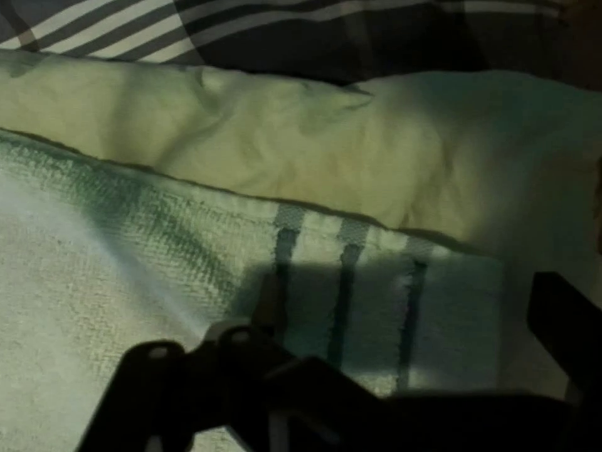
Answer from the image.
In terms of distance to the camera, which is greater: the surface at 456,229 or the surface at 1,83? Probably the surface at 1,83.
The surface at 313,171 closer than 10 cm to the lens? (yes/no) No
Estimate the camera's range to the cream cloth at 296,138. It's roughly 17.9 cm from the lens.
